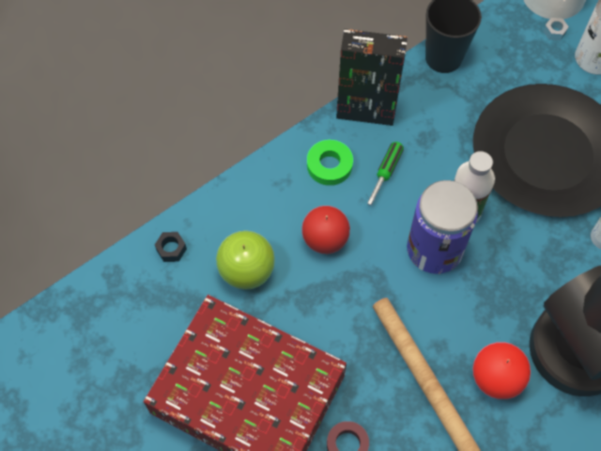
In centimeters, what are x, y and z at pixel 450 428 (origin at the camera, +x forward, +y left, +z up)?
(116.1, -19.4, -26.3)

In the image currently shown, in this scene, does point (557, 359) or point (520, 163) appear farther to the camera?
point (520, 163)

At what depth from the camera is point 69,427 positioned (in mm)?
1183

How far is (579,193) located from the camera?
1329 mm

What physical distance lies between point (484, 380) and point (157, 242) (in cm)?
49.0

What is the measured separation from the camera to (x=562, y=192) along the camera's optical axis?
52.50 inches

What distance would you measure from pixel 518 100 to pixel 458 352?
0.426 meters

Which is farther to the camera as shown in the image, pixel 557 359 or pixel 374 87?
pixel 374 87

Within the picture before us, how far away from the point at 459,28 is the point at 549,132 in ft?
0.714

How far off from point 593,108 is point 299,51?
128.9 centimetres

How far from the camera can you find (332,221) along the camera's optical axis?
4.094 feet

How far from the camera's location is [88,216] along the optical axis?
2.318 meters

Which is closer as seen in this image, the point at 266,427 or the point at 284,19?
the point at 266,427

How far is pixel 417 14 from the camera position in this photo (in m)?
2.612

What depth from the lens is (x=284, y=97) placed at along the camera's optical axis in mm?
2483

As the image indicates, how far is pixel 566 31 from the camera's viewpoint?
1.466m

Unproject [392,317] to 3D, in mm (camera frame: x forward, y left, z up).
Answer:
(1224, -126, -125)
